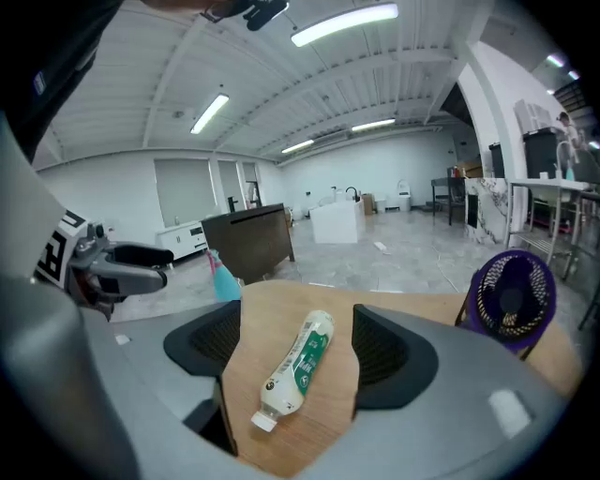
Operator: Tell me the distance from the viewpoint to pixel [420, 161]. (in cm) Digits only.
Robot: 340.5
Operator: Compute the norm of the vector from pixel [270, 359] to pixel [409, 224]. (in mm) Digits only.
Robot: 3184
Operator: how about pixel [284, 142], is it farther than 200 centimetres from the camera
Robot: Yes.
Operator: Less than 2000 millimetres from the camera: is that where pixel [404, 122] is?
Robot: No.
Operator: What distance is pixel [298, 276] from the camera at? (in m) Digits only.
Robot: 1.432
